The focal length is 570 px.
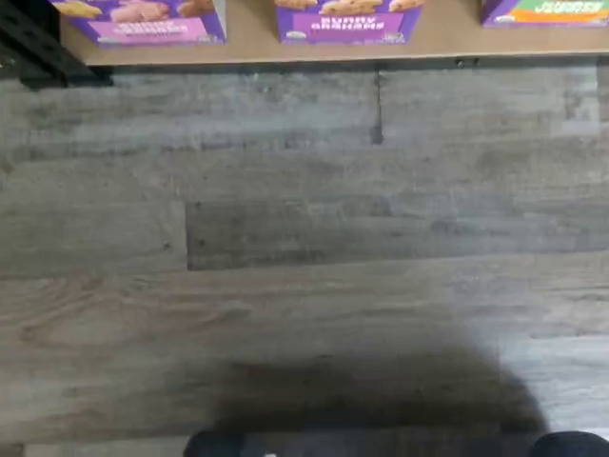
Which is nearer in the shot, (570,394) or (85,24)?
(85,24)

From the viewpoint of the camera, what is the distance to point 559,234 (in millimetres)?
692

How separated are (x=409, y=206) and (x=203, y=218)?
249 millimetres

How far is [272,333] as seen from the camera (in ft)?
2.253

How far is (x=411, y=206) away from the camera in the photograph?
0.691 m

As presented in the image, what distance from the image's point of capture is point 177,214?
69.0cm

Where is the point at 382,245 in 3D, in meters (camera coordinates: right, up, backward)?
(0.084, -0.008, -0.690)

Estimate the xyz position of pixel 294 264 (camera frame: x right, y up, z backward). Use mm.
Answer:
(-22, -30, -689)

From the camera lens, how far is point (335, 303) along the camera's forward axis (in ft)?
2.255

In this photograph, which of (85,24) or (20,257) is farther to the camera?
(20,257)

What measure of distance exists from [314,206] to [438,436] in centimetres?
31.0

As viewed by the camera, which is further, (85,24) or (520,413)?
(520,413)

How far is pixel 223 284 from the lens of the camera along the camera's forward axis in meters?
0.688

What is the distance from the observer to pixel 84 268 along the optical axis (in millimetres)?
689

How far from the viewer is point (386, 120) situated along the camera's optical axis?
27.35 inches

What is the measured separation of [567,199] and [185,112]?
18.59 inches

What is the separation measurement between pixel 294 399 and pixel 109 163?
35.9 cm

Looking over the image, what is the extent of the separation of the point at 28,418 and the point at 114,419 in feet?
0.337

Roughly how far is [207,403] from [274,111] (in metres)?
0.358

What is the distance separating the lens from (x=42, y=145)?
69.3 cm

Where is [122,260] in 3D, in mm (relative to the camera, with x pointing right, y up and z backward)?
(-228, -26, -689)
